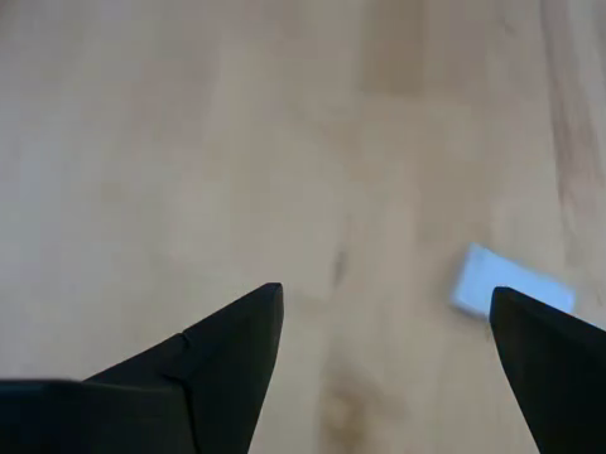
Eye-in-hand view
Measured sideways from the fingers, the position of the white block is 0.07 m to the right.
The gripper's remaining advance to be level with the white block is 0.11 m.
